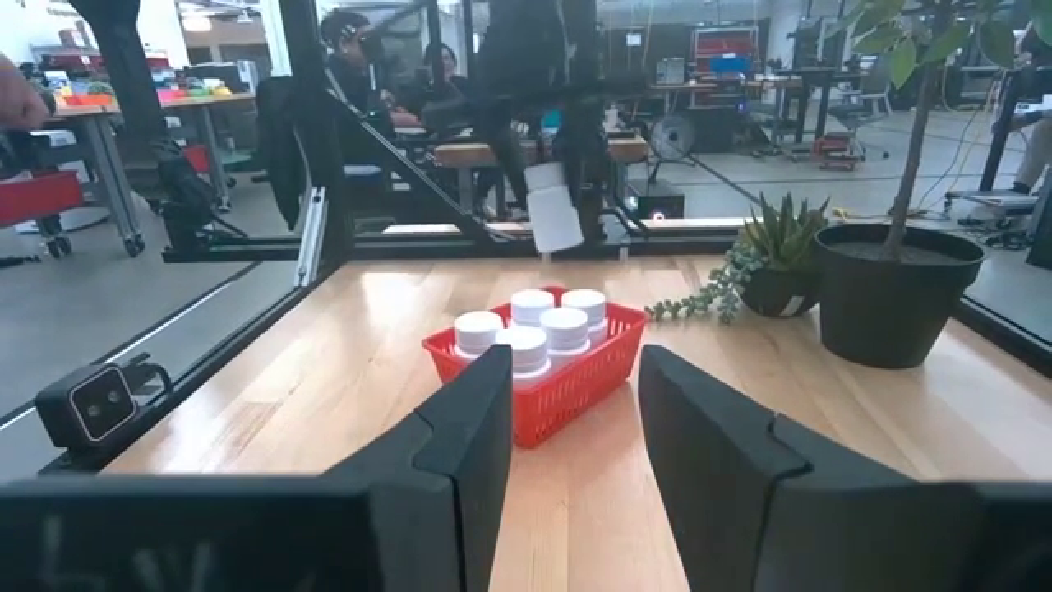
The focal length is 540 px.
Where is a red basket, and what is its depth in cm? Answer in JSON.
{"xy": [41, 196], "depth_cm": 303.7}
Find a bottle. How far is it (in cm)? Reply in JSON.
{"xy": [564, 321], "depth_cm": 38.6}
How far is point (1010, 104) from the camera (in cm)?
326.3
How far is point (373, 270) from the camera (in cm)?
74.5
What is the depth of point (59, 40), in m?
3.26
